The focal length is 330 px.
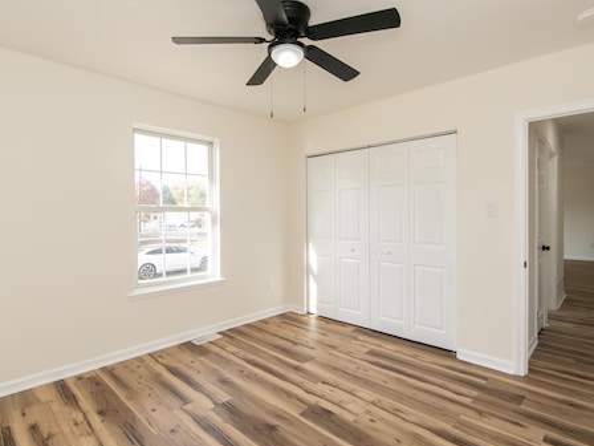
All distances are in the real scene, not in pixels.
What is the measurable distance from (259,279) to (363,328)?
4.62ft

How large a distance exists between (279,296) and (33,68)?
345cm

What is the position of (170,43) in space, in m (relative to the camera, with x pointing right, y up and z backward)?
(-0.91, 1.29, -2.36)

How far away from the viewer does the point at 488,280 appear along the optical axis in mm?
2894

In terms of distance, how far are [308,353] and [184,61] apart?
2778 mm

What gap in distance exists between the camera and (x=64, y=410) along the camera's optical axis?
228cm

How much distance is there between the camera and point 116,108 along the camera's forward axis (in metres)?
2.99

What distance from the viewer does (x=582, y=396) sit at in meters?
2.41

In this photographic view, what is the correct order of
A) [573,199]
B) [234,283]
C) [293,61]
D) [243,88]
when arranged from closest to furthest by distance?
[293,61], [243,88], [234,283], [573,199]

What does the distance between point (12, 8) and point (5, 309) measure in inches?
80.8

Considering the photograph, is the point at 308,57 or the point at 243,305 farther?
the point at 243,305

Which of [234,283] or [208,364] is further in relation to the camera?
[234,283]

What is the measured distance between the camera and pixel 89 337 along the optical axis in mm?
2880

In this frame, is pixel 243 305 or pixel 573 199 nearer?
pixel 243 305

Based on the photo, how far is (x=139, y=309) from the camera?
3.19 m

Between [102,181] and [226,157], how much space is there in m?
1.34

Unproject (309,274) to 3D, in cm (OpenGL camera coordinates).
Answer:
(17, -68, -444)

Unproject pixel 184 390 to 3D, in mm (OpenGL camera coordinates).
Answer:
(-853, -1275, -2542)

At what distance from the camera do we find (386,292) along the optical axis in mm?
3682

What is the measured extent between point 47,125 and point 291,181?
2.72 m

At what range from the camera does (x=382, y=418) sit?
7.14 feet

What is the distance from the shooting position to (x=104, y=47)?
2.42 m

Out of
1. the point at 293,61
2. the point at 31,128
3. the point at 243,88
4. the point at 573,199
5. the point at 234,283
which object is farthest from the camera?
the point at 573,199
